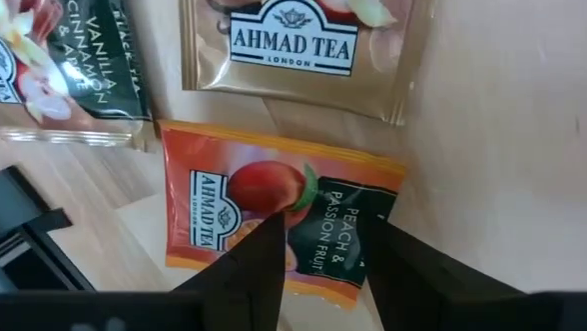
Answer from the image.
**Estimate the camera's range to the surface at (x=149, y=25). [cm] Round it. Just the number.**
8

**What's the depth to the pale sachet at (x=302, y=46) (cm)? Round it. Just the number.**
7

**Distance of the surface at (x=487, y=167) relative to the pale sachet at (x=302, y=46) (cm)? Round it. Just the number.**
5

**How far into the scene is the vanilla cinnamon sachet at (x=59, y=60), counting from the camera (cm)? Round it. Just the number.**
9

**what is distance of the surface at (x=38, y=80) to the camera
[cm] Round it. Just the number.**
9

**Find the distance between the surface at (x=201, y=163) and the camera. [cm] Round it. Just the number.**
9

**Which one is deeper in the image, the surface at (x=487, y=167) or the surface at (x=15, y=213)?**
surface at (x=15, y=213)

